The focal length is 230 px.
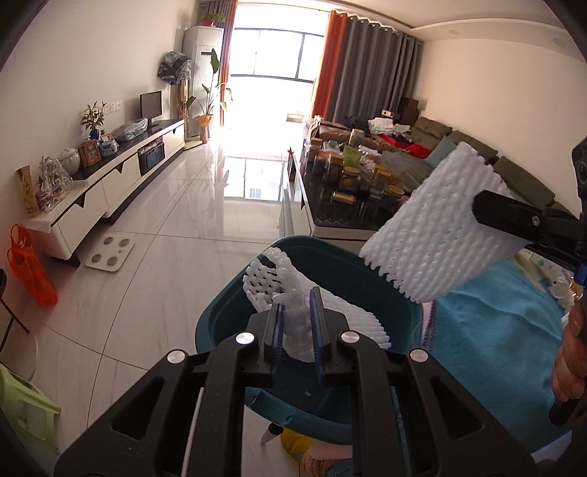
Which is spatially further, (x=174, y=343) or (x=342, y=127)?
(x=342, y=127)

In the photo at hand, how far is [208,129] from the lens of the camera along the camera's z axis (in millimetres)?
2720

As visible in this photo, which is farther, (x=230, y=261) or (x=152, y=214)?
(x=152, y=214)

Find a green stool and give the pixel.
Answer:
[22,404]

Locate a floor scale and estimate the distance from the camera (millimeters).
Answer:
(110,250), 1010 millimeters

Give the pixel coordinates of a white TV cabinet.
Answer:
(110, 184)

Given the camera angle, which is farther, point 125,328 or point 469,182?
point 125,328

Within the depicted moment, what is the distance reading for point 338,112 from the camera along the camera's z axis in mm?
3149

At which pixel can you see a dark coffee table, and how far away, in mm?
(330,220), 857 mm

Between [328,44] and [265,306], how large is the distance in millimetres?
3749

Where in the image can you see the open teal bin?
[367,264]

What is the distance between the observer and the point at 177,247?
1163 mm

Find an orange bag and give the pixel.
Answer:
[29,268]

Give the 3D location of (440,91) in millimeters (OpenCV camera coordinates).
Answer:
(2083, -2100, 2256)

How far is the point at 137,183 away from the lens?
145.5 centimetres

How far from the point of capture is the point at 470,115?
5.904 feet

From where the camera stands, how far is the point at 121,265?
0.96 m

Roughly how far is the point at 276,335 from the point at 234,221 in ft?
4.74

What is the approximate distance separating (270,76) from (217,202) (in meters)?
2.74

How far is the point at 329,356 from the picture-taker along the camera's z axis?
0.232ft

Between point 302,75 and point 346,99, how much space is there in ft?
2.77

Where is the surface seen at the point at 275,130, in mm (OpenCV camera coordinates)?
(-351, -1735, 3410)

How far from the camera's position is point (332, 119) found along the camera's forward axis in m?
3.19
